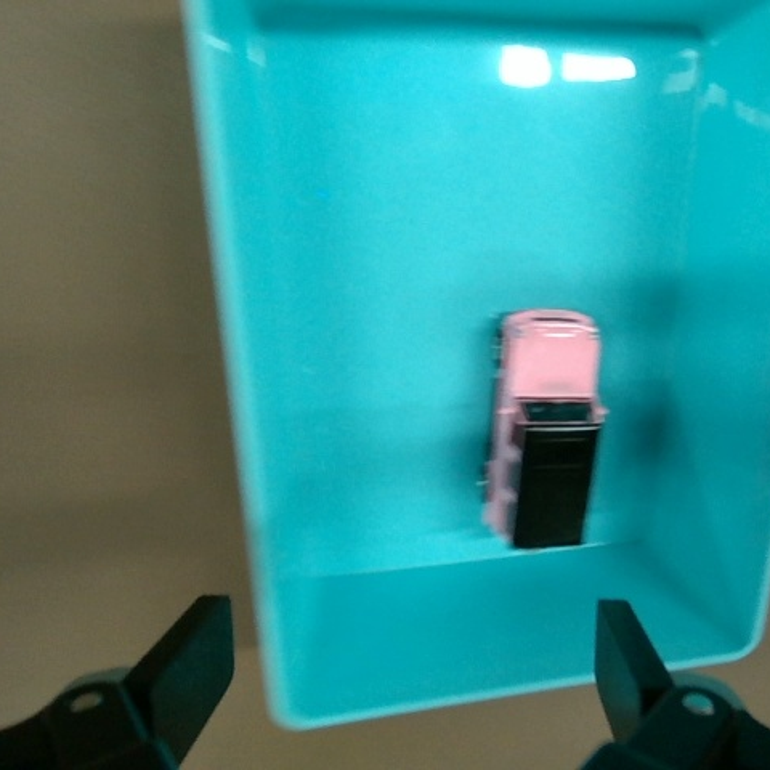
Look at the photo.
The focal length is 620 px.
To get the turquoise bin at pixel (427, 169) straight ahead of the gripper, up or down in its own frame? up
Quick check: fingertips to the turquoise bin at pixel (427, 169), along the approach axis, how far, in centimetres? 16.2 centimetres
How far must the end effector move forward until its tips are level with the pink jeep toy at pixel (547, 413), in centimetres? 15.8 centimetres
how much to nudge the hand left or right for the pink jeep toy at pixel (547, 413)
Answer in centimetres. 5.7 centimetres right
